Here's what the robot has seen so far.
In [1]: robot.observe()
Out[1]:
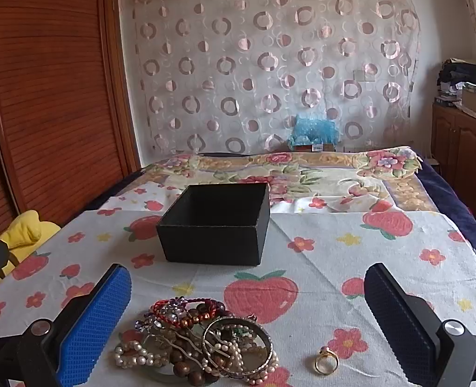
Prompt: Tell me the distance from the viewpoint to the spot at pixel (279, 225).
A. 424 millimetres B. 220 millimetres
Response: A

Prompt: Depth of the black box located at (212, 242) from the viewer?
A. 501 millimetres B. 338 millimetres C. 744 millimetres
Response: B

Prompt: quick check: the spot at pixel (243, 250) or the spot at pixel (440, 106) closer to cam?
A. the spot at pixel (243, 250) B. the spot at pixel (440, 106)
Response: A

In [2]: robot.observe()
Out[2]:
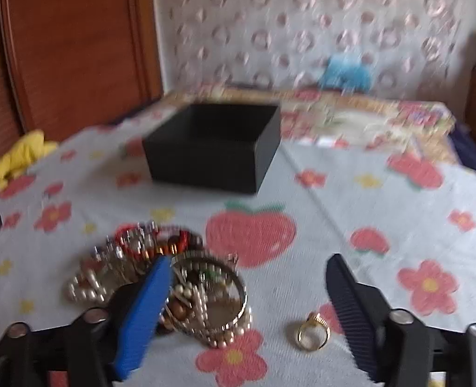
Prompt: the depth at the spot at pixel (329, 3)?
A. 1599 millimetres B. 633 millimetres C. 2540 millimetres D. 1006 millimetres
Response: A

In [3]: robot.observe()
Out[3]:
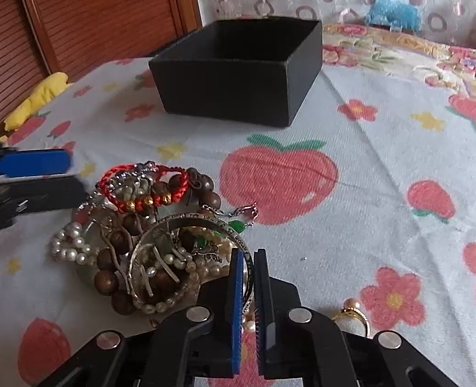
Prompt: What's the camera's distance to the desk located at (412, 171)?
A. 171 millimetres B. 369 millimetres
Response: A

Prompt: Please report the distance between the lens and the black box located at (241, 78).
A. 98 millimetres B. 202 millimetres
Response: B

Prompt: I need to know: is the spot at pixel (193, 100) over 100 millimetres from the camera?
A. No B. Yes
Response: B

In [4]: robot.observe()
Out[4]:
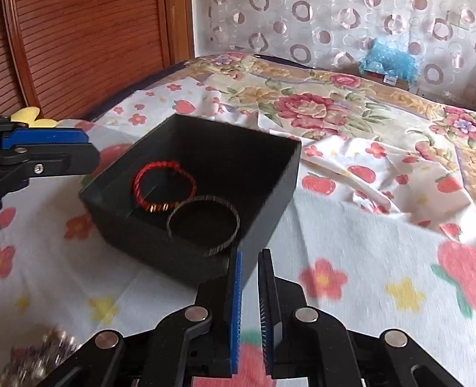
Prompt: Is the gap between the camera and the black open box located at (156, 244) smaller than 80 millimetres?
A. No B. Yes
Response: A

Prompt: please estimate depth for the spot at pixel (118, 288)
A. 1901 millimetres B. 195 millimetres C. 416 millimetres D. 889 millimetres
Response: B

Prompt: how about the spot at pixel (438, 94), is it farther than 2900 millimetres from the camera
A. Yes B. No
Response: B

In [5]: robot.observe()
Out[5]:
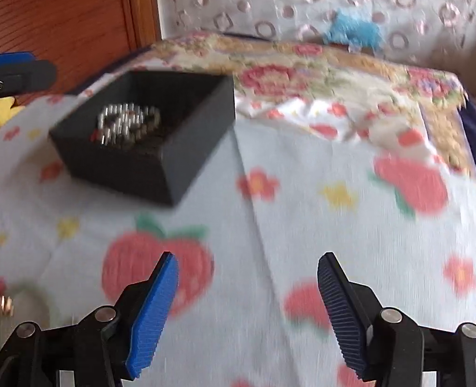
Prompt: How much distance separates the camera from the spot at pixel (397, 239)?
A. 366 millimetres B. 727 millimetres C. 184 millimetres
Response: C

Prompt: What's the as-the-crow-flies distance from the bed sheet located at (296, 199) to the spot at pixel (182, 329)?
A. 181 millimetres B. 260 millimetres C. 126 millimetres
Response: C

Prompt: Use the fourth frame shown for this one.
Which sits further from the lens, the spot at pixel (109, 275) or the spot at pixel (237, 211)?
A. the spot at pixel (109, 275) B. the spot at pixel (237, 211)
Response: B

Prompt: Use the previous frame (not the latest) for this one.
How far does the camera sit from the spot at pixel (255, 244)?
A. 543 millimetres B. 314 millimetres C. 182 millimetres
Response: C

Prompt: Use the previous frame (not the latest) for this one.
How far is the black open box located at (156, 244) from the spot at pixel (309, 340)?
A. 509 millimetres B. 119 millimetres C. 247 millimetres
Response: B

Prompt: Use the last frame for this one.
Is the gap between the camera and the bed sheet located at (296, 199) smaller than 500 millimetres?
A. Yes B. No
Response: A

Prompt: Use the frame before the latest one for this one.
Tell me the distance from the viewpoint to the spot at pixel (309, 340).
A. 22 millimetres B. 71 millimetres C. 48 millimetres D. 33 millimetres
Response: B

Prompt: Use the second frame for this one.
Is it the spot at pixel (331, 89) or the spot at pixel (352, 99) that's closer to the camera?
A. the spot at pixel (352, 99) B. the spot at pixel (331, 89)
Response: A

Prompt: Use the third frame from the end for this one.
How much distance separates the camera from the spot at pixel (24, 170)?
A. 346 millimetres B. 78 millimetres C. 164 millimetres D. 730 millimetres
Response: C

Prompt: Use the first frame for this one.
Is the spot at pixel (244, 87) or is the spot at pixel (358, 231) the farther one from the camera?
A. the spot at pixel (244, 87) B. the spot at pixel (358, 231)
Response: A

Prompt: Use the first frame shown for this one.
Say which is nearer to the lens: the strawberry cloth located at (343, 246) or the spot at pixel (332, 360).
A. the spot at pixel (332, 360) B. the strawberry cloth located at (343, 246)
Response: A

